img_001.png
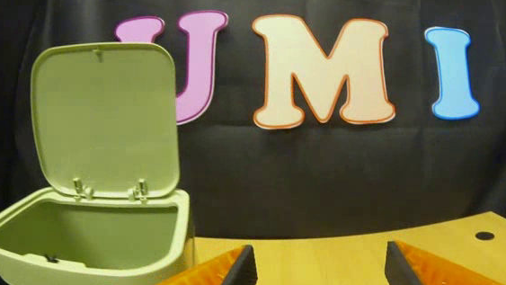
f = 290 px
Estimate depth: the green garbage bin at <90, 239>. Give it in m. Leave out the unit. 0.343
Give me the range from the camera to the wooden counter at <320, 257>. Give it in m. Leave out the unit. 0.591
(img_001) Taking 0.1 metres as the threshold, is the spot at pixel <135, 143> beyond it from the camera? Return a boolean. True
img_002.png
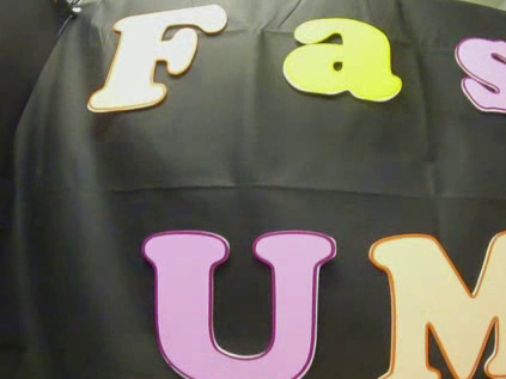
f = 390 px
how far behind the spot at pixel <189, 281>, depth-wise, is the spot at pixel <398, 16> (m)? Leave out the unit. 0.155
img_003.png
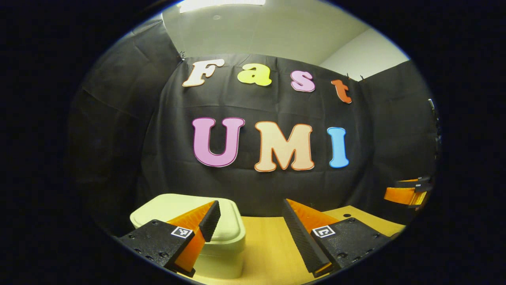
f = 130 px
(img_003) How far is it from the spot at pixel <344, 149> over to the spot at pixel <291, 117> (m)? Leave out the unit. 0.421
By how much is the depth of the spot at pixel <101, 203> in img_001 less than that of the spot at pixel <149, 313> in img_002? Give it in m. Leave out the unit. 0.266
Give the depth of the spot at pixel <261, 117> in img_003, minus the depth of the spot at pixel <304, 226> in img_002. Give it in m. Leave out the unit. 0.093
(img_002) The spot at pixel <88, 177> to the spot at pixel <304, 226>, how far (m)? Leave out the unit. 0.404
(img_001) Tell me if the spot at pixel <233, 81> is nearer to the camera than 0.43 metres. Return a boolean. False
